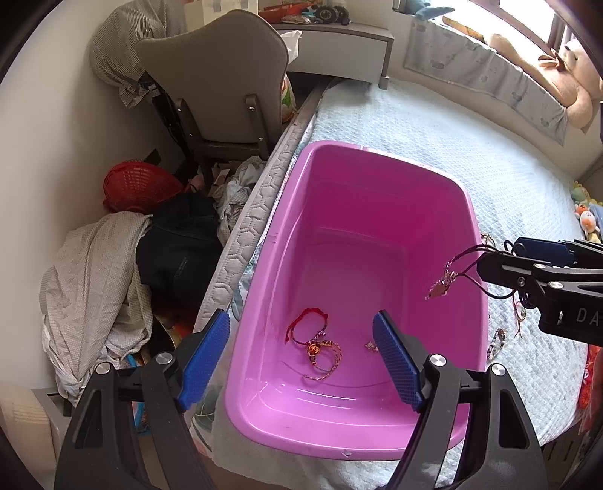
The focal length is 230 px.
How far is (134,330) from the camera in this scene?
0.540 m

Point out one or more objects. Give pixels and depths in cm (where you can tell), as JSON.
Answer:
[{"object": "red cord bracelet", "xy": [307, 325]}, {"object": "red heart charm", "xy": [312, 348], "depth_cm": 33.6}]

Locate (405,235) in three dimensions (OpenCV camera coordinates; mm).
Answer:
(195, -31, 403)

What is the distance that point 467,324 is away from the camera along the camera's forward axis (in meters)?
0.212

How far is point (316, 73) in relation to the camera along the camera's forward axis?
664mm

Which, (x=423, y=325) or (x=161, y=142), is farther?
(x=161, y=142)

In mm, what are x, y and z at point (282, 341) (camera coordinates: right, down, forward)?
(-30, 142, 347)

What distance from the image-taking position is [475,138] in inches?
25.71

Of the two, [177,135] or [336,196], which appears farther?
[177,135]

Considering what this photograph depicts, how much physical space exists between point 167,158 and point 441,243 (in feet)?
4.363

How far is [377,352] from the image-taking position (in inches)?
13.54

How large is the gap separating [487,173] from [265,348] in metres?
0.829

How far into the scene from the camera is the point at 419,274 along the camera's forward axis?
36.9 centimetres

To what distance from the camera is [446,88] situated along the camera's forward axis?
0.790 m

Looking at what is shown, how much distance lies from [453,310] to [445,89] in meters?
1.197

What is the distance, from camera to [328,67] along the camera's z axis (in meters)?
0.627

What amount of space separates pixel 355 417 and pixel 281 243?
0.238 meters

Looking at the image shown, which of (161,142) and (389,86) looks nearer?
(389,86)
